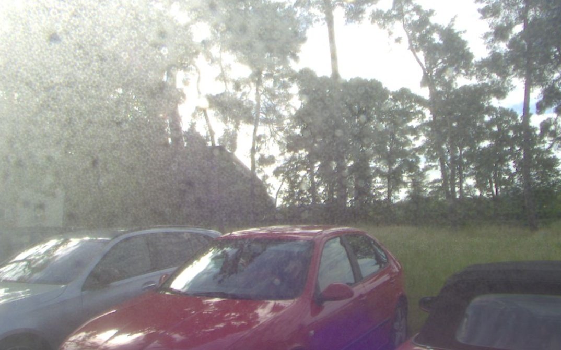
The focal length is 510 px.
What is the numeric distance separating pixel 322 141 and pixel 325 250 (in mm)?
52181

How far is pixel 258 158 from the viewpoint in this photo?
5781 cm

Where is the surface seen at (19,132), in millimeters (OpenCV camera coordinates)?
(-5549, -878, 10783)

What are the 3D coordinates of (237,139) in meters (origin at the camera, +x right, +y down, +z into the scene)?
(-1.22, -0.94, 14.33)

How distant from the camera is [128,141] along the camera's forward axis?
11387 millimetres

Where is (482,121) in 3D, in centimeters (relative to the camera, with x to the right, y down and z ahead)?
(1961, -491, 5178)

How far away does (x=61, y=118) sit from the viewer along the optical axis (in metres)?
26.1

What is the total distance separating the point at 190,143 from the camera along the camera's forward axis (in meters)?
15.3

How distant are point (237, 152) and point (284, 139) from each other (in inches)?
1751

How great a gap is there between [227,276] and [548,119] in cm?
4961

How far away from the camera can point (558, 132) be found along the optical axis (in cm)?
4894

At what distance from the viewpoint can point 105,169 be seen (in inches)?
450

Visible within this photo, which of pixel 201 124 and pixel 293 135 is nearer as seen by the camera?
pixel 201 124

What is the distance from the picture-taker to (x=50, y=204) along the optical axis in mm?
64839

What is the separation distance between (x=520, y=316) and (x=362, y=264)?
1454mm

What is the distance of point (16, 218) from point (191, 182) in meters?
53.3

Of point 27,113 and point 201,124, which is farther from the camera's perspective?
point 201,124

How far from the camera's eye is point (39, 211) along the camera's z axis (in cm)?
6351

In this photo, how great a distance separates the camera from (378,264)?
530cm

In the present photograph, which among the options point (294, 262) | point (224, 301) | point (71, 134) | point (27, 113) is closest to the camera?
point (224, 301)

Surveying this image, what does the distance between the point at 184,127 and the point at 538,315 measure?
13434 millimetres

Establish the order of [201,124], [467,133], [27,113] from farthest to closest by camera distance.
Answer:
[467,133] → [201,124] → [27,113]

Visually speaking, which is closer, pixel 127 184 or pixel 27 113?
pixel 27 113
